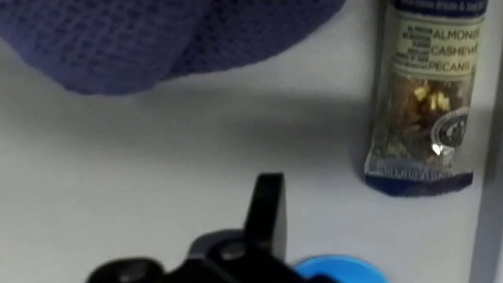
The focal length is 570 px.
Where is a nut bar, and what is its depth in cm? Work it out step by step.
Location: (436, 37)
Edge pixels: (391, 9), (484, 21)
Size in pixels = sqrt((484 - 391)^2 + (21 - 9)^2) = 94 px
True size ≈ 3.3 cm
Depth = focal length * true size / size in pixels = 570 * 3.3 / 94 = 20.0 cm
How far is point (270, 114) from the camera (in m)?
0.24
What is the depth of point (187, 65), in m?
0.21
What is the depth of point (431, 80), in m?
0.21
